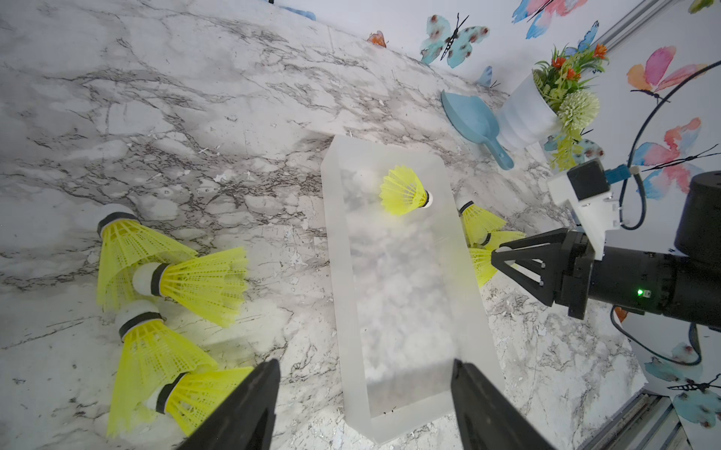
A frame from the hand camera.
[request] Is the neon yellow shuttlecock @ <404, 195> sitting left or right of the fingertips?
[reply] right
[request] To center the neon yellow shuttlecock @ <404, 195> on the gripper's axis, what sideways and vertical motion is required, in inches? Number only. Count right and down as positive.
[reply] 2.1, 1.0
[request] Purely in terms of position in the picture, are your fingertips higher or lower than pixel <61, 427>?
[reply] higher
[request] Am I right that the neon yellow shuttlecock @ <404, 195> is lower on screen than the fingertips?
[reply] no
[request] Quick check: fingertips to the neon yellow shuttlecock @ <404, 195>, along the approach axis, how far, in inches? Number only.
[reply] 9.9
